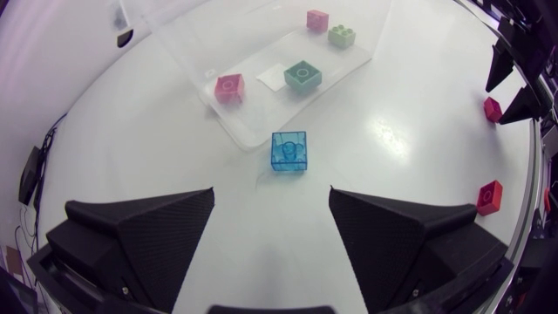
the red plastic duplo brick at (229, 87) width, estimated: 1.3 inches
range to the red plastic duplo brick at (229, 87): 8.7 inches
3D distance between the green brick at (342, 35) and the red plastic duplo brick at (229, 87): 6.4 inches
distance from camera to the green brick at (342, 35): 8.7 inches
